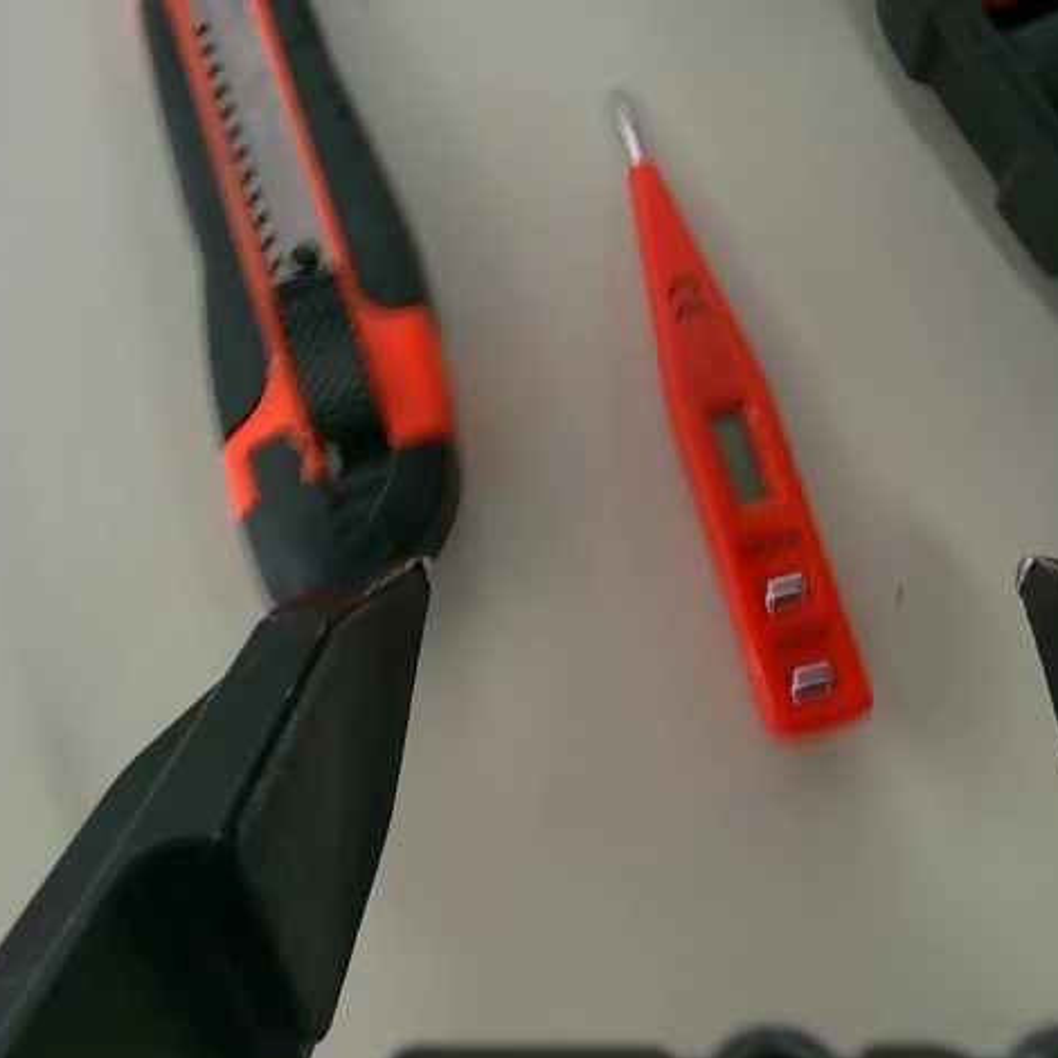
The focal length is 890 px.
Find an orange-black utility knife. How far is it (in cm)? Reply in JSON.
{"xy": [329, 383], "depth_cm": 14.6}
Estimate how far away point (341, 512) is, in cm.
14.2
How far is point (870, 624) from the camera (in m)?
0.15
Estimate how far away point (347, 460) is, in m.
0.14
